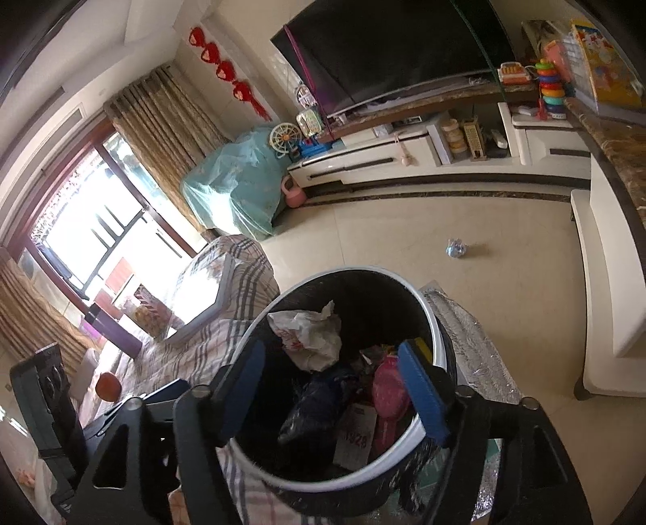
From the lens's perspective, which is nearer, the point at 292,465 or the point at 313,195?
the point at 292,465

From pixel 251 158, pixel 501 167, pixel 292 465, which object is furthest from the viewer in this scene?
pixel 251 158

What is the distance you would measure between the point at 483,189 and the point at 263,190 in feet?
4.823

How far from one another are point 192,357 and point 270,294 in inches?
7.18

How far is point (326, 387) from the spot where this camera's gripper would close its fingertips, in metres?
0.119

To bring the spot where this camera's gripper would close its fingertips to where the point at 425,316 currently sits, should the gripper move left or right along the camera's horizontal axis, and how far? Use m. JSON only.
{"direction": "right", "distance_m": 0.068}

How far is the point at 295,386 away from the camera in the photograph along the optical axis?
10.06 inches

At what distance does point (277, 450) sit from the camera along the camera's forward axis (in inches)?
7.22

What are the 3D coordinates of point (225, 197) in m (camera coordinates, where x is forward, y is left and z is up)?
(1.683, 0.770, 0.597)

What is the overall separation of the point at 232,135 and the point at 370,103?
6.235 feet

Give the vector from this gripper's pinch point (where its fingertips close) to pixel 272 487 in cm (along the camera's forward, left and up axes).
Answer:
(1.5, 4.6, -13.3)

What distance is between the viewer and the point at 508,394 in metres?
0.304

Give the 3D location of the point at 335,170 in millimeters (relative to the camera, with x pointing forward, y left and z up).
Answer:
(1504, -45, 692)

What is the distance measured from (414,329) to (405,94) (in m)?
1.288

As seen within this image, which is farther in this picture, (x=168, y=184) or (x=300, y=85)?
(x=168, y=184)

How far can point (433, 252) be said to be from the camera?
0.888 meters

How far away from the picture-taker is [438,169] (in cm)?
106.1

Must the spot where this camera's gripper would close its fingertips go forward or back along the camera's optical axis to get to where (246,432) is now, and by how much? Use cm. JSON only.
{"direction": "forward", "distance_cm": 5.3}

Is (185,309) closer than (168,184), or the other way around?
(185,309)

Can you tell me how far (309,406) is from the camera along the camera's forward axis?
0.212m

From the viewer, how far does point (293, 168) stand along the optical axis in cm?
173.9

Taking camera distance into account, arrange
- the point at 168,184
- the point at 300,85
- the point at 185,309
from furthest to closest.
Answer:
the point at 168,184
the point at 300,85
the point at 185,309

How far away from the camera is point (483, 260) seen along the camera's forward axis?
0.727 metres

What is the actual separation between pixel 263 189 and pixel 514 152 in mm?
1640

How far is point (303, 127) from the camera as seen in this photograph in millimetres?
1551

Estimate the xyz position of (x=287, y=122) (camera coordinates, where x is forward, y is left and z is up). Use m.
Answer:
(1.624, 0.315, 1.187)

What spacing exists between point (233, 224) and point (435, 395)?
6.603 feet
